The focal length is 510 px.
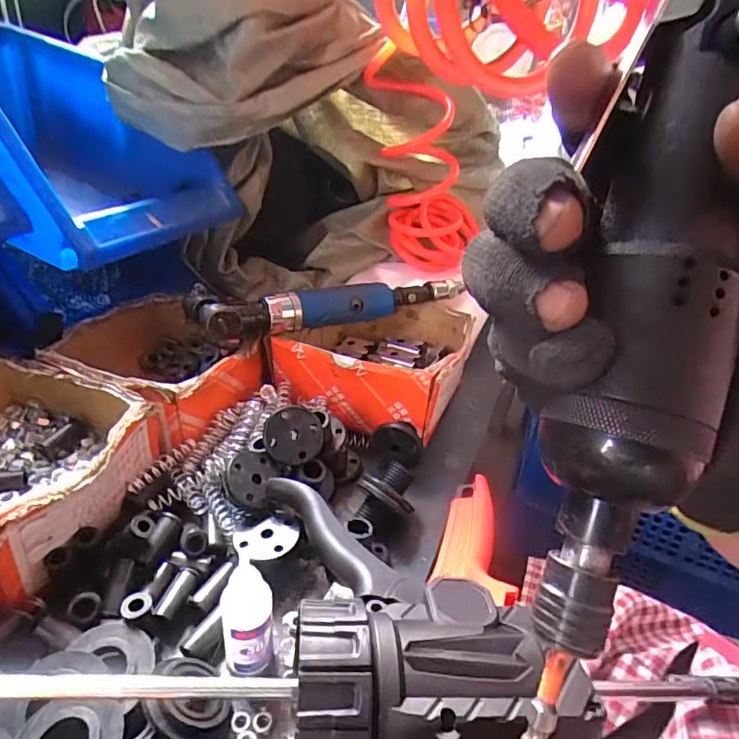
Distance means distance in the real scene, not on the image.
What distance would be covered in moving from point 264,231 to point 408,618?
1.964 feet

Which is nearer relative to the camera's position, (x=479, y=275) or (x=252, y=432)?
(x=479, y=275)

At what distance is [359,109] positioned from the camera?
23.15 inches

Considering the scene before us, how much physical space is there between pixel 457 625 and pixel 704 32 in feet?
0.734

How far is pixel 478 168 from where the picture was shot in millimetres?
610

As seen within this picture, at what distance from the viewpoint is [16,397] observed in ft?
1.349

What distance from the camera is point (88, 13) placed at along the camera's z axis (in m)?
0.856

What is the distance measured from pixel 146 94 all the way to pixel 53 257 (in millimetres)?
171

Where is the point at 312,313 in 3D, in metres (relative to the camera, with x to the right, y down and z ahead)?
(-0.051, -0.050, 0.460)

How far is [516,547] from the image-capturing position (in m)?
0.565

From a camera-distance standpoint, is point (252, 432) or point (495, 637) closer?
point (495, 637)

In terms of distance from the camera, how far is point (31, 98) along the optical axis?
0.594 metres

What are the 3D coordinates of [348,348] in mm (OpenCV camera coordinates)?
(-22, -23, 561)

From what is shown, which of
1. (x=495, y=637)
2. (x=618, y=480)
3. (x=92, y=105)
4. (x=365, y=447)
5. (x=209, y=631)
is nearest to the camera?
(x=618, y=480)

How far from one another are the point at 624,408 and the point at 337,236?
54.4 cm

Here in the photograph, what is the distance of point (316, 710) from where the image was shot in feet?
0.604

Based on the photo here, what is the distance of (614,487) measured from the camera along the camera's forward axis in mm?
129

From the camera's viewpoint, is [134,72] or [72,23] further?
[72,23]

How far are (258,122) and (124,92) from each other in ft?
0.400

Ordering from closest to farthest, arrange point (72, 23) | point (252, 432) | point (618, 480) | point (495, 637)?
point (618, 480)
point (495, 637)
point (252, 432)
point (72, 23)

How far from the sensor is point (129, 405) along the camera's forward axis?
35.9 centimetres

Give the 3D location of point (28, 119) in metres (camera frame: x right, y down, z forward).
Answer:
(-0.396, -0.290, 0.597)

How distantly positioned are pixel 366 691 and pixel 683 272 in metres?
0.173
